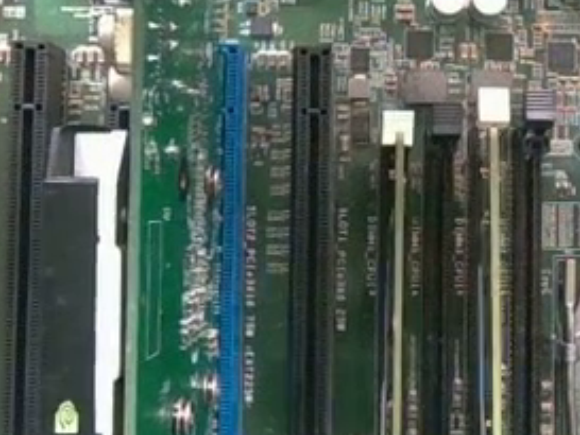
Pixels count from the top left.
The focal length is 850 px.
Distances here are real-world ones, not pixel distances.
Query: I want to know how far point (521, 383) is from point (476, 281).
Result: 2.6 cm.
Query: I want to know how far point (58, 170) is from point (321, 124).
Result: 7.3 cm.
Query: I want to know how far point (96, 327) is from point (357, 372).
Result: 8.1 cm.
Query: I need the depth offset of point (330, 111) relative to point (58, 170), please.
Result: 5.9 cm.
Query: How far away does point (96, 327) sit from the point where this was shot?
Result: 12.9 cm.
Query: How far back from the lens is point (357, 372)?
Result: 19.4 cm.
